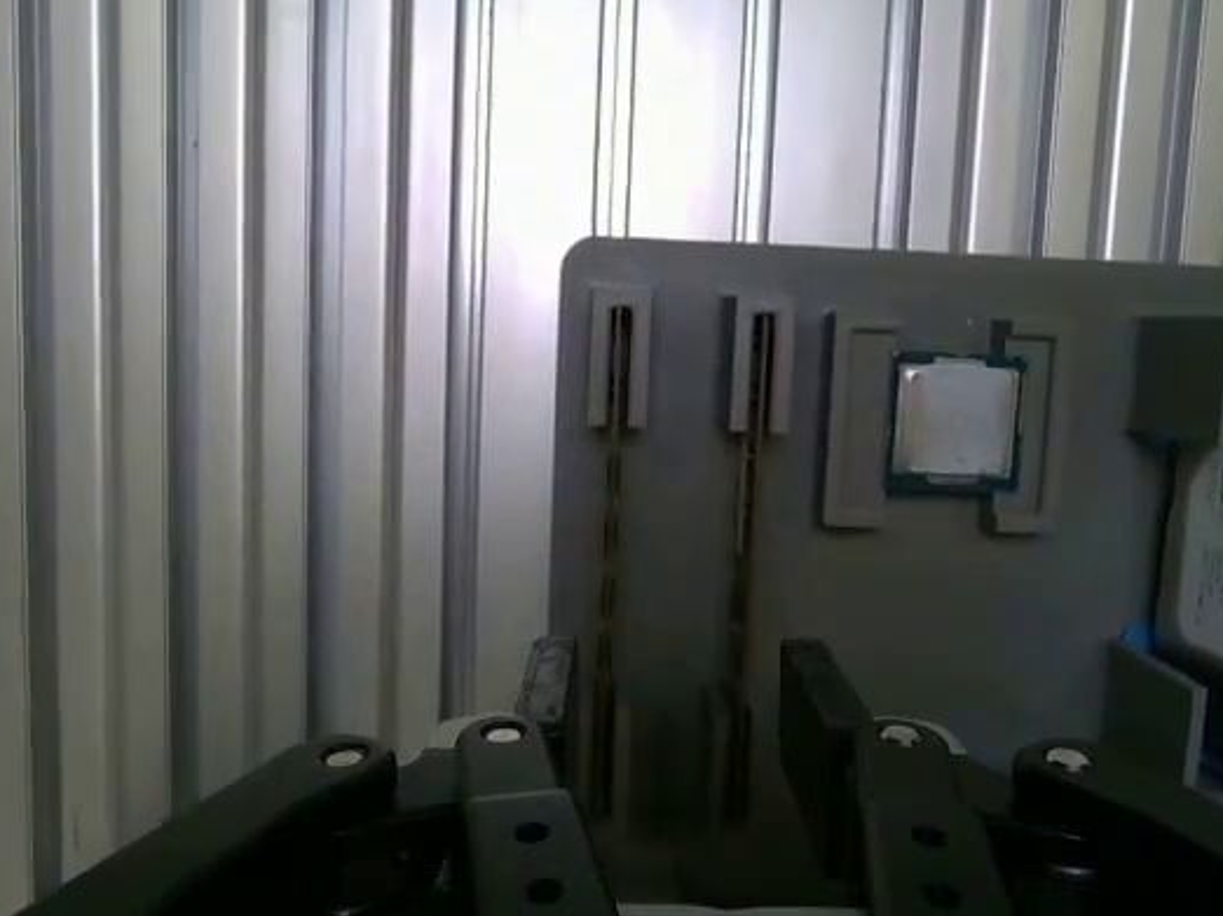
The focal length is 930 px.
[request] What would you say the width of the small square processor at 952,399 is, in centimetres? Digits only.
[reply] 3.3
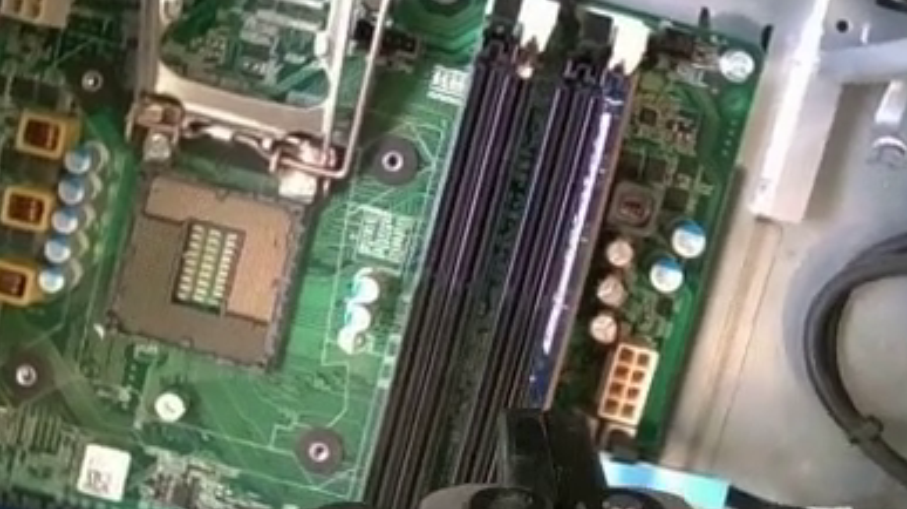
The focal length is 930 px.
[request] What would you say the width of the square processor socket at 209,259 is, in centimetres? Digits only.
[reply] 4.0
